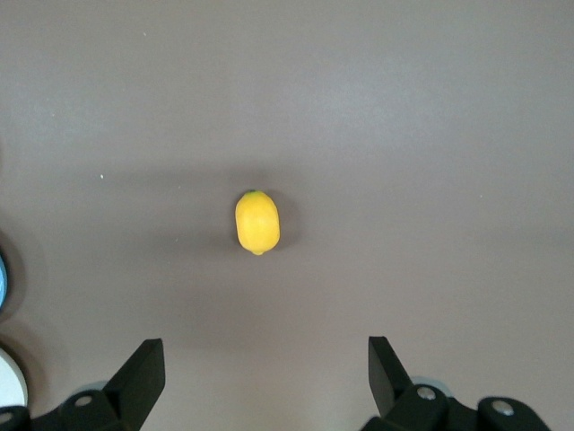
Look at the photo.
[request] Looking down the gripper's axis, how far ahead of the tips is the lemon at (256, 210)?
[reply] That'd be 31.4 centimeters.
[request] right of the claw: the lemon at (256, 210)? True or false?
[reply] false
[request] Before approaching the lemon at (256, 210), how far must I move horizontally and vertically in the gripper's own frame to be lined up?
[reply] Move 3.1 centimeters to the left and 3.2 centimeters up.
